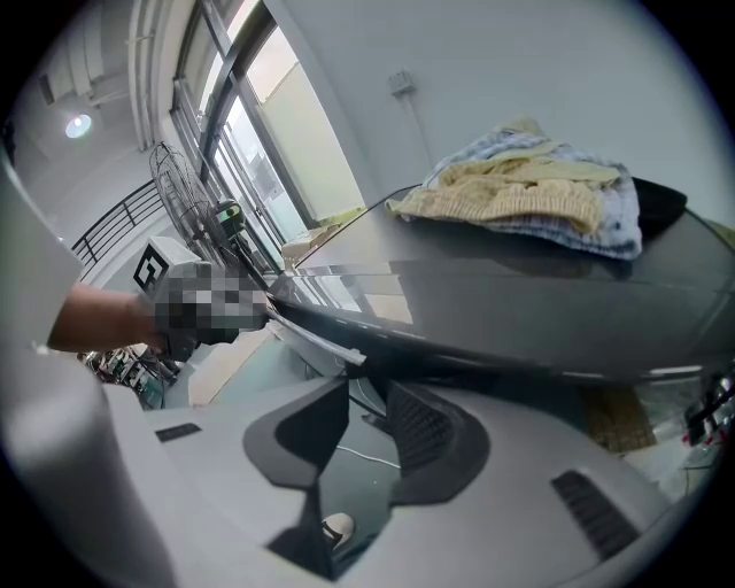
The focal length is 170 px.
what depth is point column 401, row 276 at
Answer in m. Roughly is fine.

About 0.12 m.

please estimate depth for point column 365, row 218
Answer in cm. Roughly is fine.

About 32 cm.

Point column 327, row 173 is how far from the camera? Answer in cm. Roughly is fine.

About 122 cm.

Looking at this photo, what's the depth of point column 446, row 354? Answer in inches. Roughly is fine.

About 3 in.

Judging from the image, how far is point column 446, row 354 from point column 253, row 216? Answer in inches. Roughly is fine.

About 111 in.

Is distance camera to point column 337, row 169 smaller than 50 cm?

Nope.

